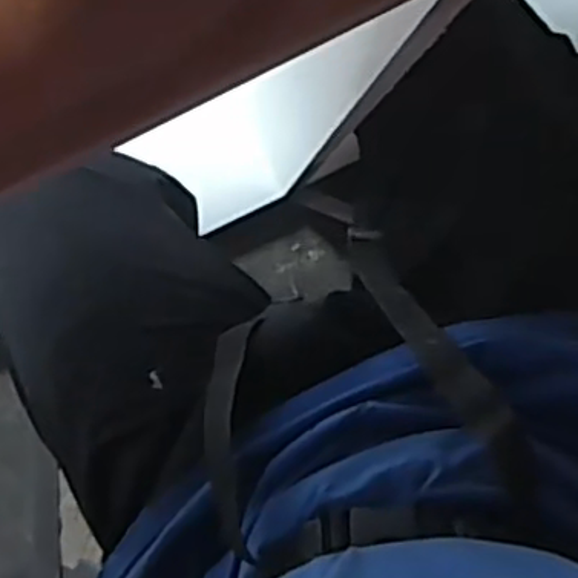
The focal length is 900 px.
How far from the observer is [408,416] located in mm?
493

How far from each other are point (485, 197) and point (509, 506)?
0.235 meters

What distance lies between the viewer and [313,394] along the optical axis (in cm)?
53.9

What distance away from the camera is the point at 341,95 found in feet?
2.553

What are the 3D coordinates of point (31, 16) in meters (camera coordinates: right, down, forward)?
(-0.045, -0.047, 0.158)

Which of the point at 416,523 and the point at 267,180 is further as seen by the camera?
the point at 267,180

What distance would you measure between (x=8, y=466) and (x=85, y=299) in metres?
0.296

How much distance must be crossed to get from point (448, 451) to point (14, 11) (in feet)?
1.171

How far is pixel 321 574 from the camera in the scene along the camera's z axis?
1.325 feet

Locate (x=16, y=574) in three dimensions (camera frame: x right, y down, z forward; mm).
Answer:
(-256, 268, 805)

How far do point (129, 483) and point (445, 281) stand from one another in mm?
231

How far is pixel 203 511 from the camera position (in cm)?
51.2

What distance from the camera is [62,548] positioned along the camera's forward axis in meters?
0.806

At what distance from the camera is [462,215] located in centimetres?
60.9

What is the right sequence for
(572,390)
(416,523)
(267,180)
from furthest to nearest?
(267,180)
(572,390)
(416,523)

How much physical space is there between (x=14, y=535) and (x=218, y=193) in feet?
1.210

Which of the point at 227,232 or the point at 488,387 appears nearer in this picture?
the point at 488,387

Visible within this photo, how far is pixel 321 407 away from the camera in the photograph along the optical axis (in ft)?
1.732

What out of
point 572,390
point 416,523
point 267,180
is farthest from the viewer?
point 267,180

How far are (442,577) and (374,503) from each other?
0.290 ft

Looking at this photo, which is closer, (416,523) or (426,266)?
(416,523)

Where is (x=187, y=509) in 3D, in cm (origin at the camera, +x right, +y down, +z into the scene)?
(-5.9, 12.9, 51.6)

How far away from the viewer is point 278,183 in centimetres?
79.4
